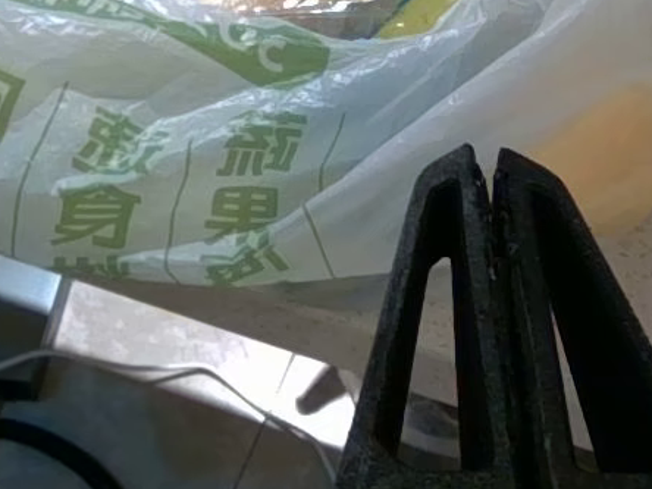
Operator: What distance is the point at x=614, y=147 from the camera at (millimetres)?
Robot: 355 millimetres
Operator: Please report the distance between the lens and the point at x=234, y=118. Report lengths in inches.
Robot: 12.6 inches
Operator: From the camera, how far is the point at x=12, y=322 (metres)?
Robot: 1.336 metres
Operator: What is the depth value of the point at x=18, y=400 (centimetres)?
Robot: 128.0 centimetres
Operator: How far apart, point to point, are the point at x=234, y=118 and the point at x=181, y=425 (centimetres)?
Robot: 97.6 centimetres
